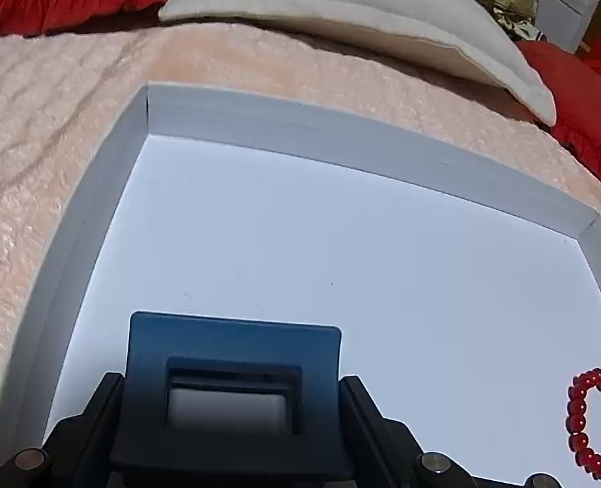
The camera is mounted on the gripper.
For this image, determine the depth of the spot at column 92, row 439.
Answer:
approximately 2.8 inches
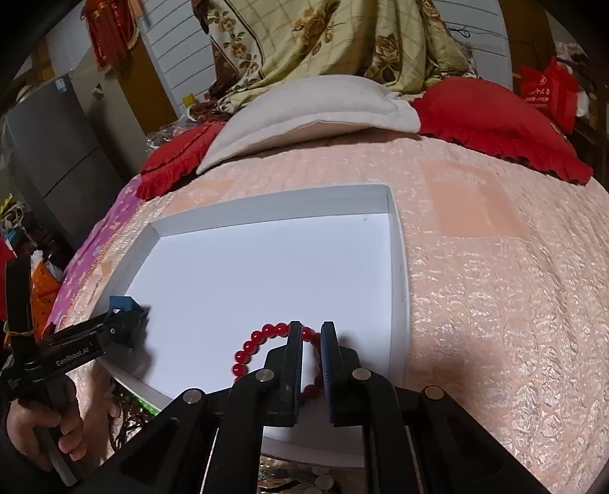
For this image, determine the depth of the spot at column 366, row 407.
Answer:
approximately 2.5 inches
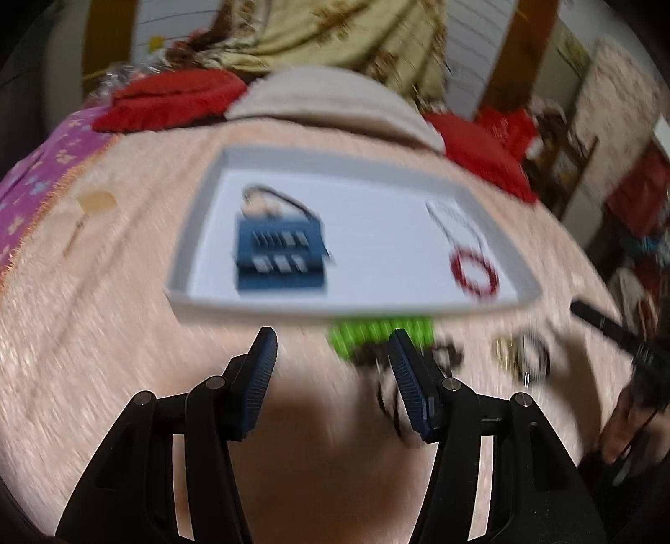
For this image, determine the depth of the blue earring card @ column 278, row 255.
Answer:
approximately 6.6 inches
